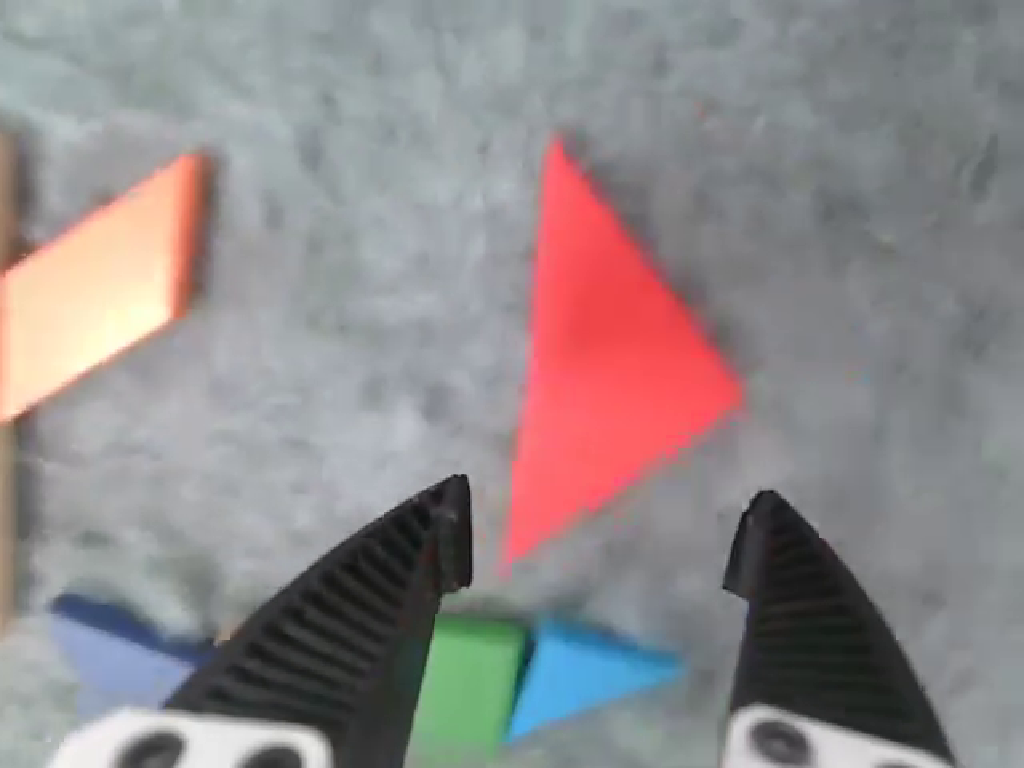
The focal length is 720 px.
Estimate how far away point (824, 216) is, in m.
0.153
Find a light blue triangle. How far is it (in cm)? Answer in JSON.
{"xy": [584, 669], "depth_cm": 17.8}
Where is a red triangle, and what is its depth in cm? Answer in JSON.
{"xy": [618, 367], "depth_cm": 16.0}
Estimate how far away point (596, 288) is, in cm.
15.5
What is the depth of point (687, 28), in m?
0.142
